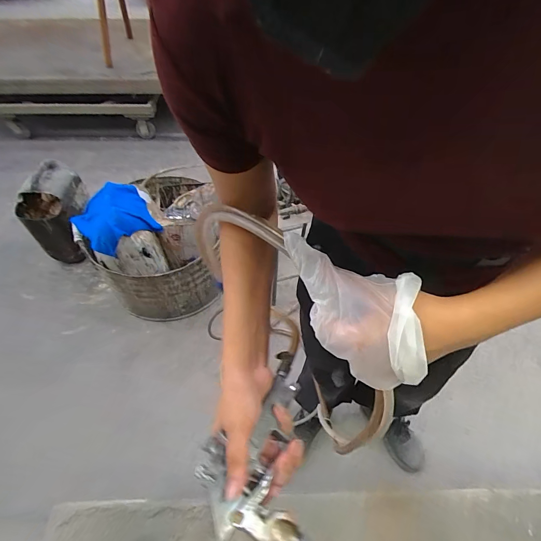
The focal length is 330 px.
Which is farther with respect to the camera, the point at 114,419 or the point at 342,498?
the point at 114,419

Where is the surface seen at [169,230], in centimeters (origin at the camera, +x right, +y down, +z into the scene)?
(-35.7, -14.1, 118.0)

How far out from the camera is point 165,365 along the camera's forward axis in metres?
1.27

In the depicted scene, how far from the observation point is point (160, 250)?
4.025 feet

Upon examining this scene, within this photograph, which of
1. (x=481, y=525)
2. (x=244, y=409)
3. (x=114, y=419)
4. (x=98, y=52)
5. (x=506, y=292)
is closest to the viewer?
(x=506, y=292)

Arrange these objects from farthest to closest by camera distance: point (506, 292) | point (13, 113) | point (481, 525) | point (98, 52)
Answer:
point (98, 52)
point (13, 113)
point (481, 525)
point (506, 292)

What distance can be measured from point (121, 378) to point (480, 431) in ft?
4.30

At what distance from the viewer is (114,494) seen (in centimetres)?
96.9

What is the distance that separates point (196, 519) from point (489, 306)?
2.260 feet

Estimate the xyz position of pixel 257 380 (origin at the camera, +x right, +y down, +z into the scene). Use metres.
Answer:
(-0.014, 0.121, 0.366)

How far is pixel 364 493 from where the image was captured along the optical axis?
71.3 cm

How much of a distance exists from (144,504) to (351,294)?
26.95 inches

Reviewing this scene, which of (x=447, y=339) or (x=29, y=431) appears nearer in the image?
(x=447, y=339)

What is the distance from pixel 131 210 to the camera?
1.09 m

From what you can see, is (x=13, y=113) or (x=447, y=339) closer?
(x=447, y=339)

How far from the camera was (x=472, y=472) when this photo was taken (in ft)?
3.67

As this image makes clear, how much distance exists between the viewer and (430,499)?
70.3 centimetres

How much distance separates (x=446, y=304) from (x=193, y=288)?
1.09 meters

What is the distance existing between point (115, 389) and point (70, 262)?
23.53 inches

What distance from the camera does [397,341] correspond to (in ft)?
0.89

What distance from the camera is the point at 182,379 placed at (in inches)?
48.99

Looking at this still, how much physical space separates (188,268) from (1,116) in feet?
3.63

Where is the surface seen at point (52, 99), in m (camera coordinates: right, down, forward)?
(-1.097, -0.859, 1.674)
